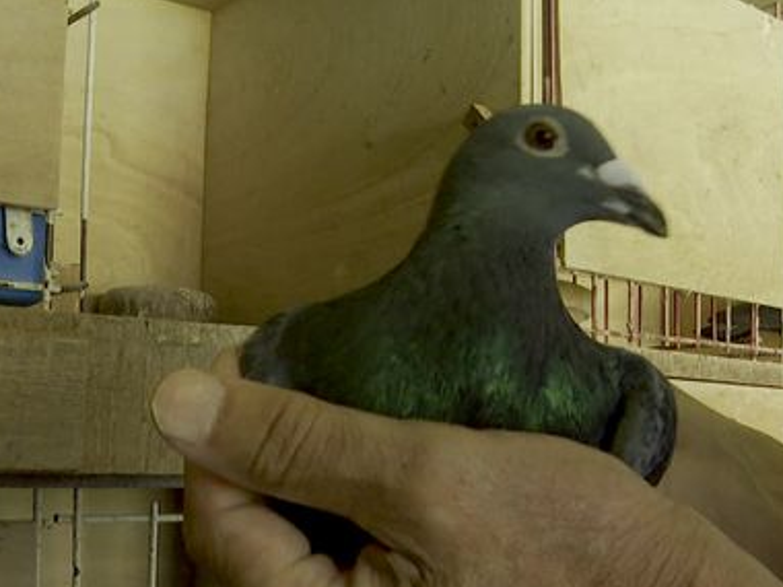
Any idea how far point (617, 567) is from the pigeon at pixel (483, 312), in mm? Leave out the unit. 81
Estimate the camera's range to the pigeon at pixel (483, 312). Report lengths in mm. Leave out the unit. 497
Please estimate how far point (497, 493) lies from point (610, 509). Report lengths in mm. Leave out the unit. 33
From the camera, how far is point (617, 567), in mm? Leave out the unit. 487
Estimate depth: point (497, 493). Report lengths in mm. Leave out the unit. 476
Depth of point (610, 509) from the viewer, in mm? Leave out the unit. 484
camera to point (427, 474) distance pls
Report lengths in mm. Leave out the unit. 473
